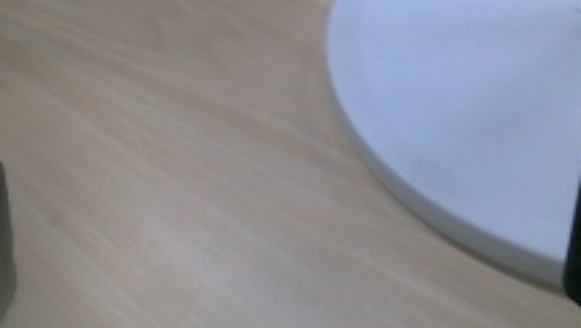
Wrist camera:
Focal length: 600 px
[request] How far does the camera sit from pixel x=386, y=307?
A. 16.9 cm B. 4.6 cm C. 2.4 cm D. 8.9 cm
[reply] A.
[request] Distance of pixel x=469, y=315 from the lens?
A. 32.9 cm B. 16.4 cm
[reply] B.
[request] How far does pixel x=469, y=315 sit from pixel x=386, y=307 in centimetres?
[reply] 2.1 cm
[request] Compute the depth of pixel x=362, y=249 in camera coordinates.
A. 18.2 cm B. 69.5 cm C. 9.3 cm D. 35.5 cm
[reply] A.
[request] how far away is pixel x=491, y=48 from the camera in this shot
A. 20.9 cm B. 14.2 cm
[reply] A.
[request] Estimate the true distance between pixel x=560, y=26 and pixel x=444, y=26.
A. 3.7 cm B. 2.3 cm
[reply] A.
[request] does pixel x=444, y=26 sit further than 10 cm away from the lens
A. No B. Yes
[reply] B.
